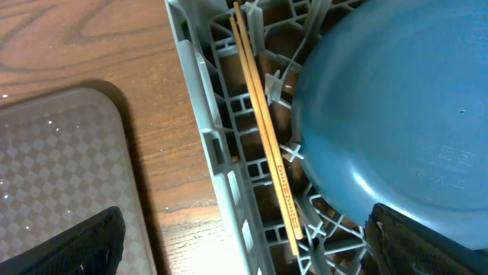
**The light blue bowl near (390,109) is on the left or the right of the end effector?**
right

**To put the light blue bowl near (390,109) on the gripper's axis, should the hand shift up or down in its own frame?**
up

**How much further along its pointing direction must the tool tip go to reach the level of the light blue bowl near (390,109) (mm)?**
roughly 78 mm

